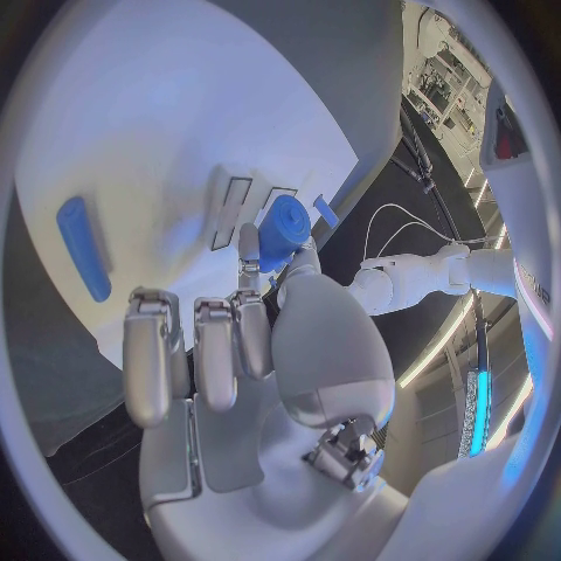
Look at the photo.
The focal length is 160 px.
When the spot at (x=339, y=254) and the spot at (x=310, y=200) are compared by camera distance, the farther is the spot at (x=339, y=254).
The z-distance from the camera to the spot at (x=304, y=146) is 13 cm.
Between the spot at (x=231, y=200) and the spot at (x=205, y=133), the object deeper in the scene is the spot at (x=231, y=200).
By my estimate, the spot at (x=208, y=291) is 19 cm from the camera.
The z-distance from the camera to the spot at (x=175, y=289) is 14 cm.
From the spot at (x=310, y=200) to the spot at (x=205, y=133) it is 18 cm.
